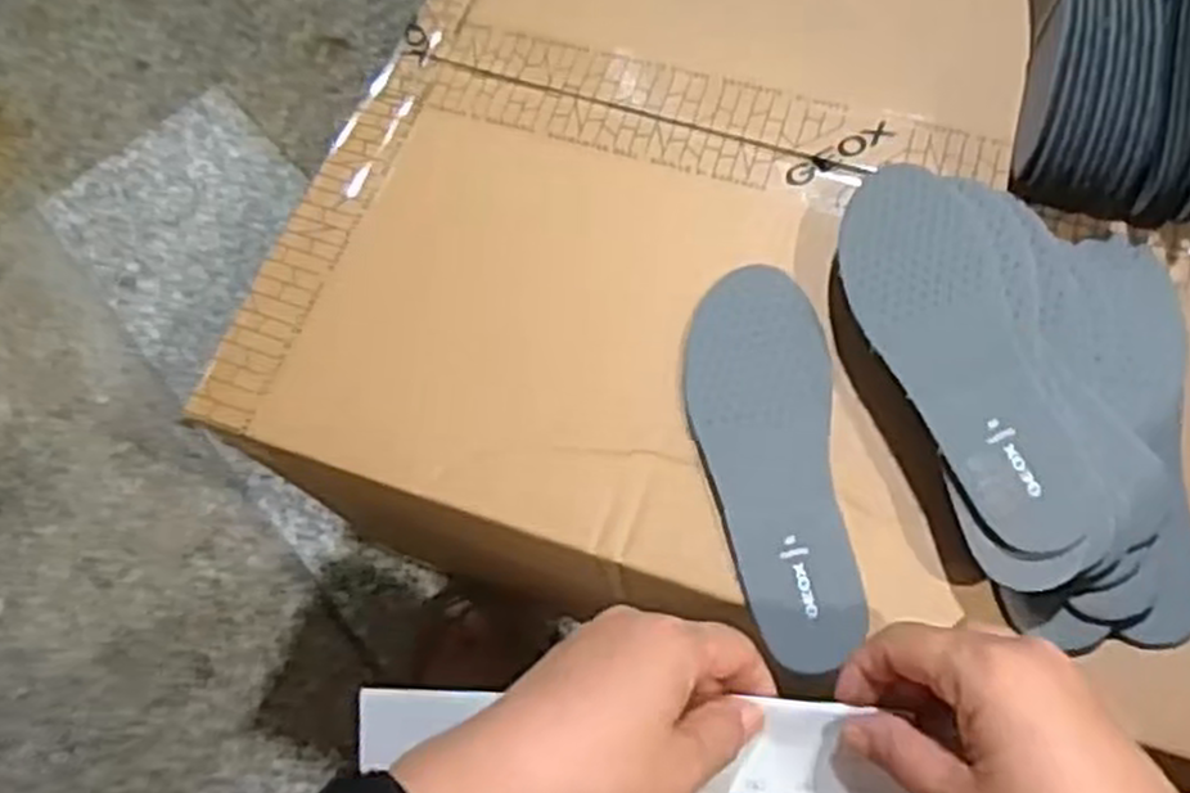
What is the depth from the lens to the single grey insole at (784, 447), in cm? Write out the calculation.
Opposite edges: (740, 267), (802, 677)
True size across the line of sight ≈ 19.4 cm
Size in the image = √((802 − 740)² + (677 − 267)²) = 415 px
Focal length ≈ 1000 px
Distance from the camera = focal length × true size / size in the image = 1000 × 19.4 / 415 = 46.7 cm
